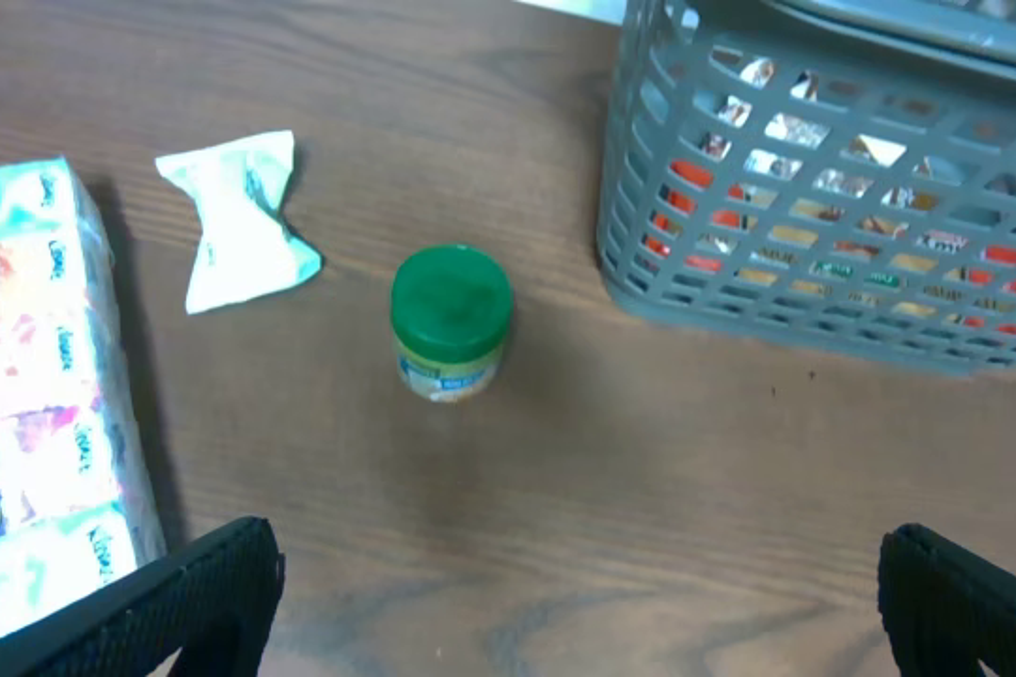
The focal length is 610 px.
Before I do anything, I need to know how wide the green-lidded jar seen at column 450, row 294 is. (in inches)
2.4 in
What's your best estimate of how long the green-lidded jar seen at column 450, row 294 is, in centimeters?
9.5 cm
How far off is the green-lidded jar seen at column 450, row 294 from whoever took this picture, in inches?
13.1 in
